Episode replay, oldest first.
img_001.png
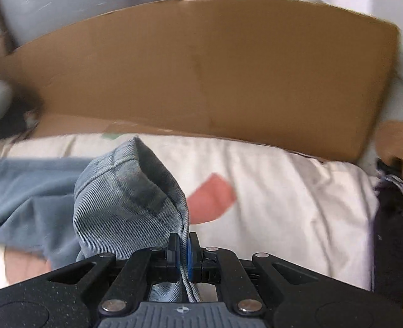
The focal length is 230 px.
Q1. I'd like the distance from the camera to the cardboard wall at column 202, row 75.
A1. Close to 324 millimetres.

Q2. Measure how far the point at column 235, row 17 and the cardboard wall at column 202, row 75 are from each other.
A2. About 104 millimetres, straight-line.

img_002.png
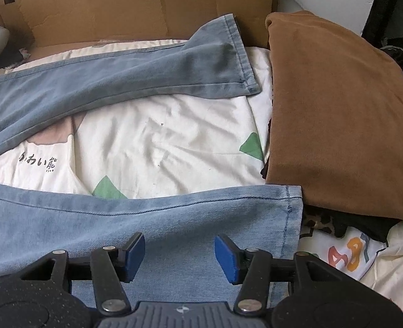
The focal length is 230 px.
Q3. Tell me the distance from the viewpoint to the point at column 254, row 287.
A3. Its depth is about 67 millimetres.

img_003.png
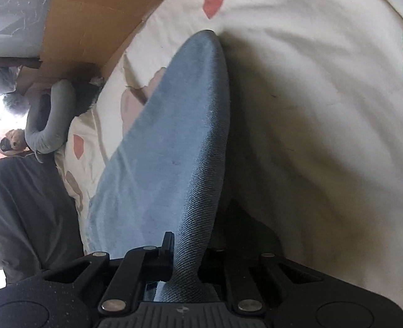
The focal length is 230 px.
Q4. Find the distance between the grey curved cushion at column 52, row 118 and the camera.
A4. Looks like 651 millimetres.

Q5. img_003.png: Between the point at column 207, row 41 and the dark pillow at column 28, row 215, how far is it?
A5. About 897 millimetres.

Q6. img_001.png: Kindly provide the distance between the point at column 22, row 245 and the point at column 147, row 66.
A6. My estimate is 342 millimetres.

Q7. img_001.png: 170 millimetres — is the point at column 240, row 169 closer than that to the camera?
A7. No

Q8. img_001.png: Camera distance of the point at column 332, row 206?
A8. It's about 254 millimetres away.

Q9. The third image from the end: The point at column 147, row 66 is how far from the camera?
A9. Its depth is about 356 millimetres.

